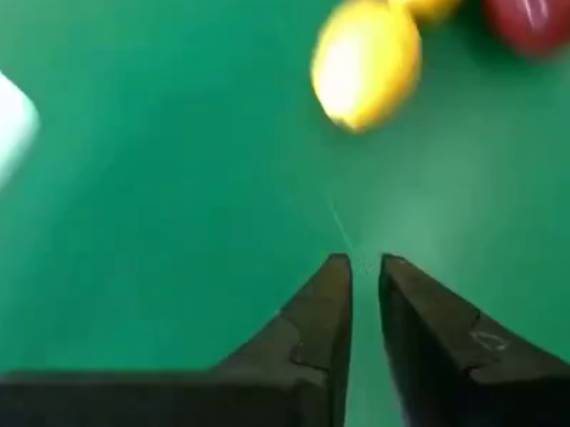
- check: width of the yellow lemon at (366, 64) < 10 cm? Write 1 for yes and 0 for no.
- 1
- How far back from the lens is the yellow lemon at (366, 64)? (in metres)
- 0.230 m
